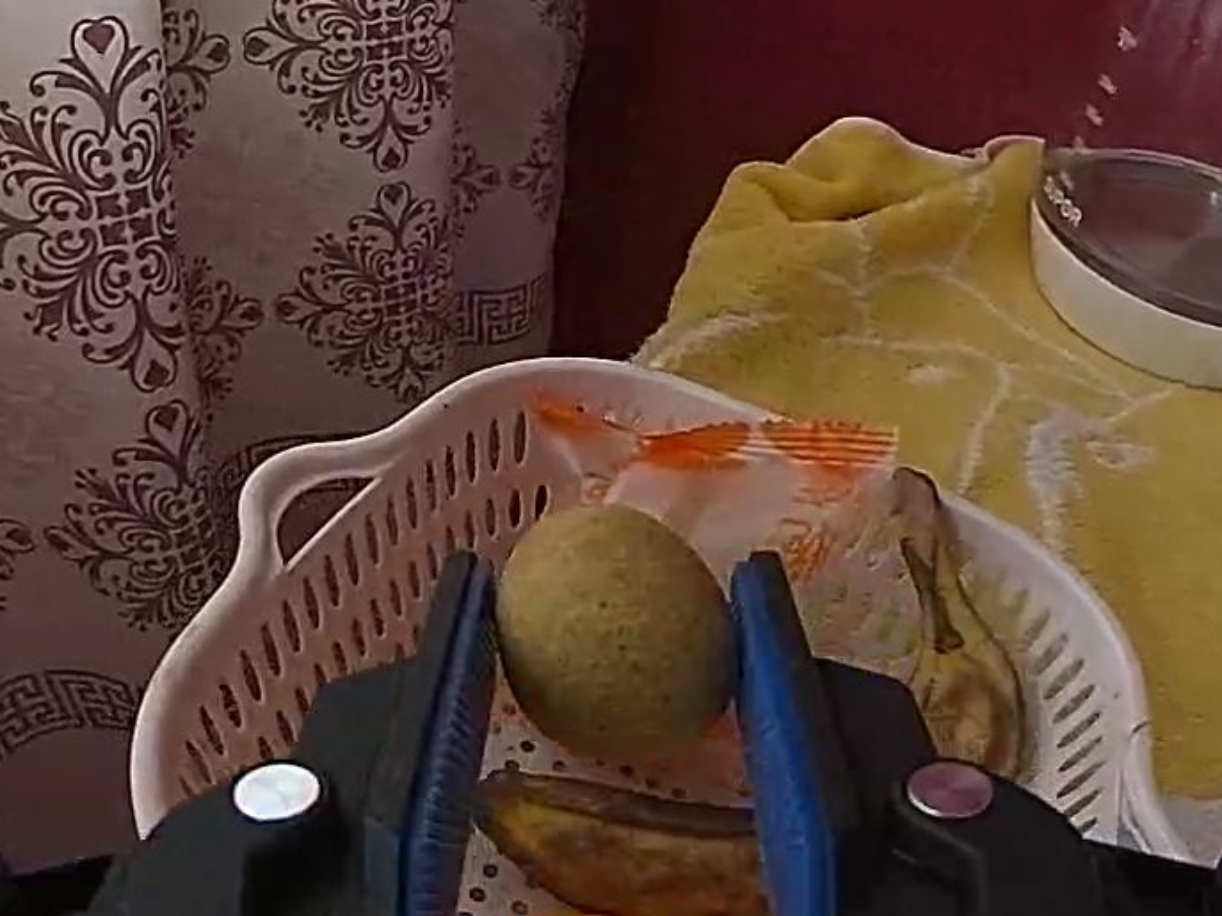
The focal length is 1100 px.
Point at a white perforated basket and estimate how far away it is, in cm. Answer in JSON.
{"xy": [461, 468], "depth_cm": 23.5}
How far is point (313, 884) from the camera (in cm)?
7.2
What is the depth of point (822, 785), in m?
0.080
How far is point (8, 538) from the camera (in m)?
0.436
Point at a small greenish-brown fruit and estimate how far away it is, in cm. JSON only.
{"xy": [611, 612], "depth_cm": 10.7}
